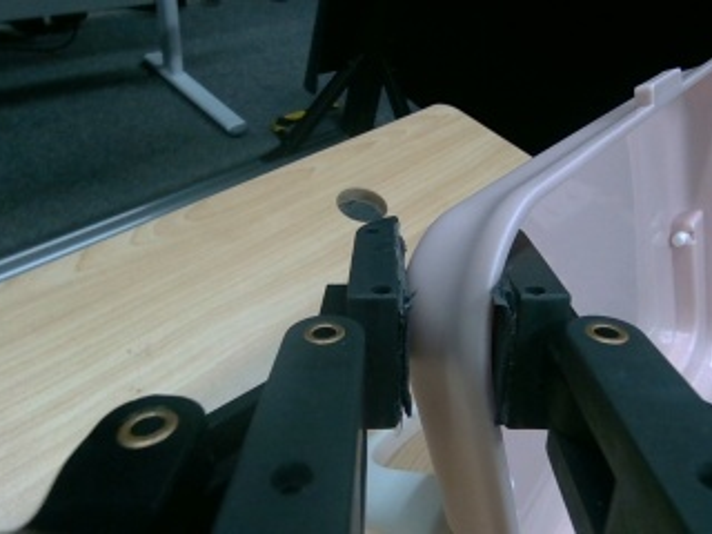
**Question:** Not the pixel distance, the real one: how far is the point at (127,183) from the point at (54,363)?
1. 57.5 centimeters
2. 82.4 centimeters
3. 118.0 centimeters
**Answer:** 3

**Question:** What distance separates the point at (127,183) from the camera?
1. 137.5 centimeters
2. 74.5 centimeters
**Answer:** 1

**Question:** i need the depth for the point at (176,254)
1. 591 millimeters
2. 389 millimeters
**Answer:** 2

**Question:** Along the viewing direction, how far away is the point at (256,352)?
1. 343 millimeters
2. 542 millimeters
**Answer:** 1

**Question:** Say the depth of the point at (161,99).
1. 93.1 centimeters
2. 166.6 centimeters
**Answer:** 2

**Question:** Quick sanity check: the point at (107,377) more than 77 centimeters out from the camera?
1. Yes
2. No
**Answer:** 2

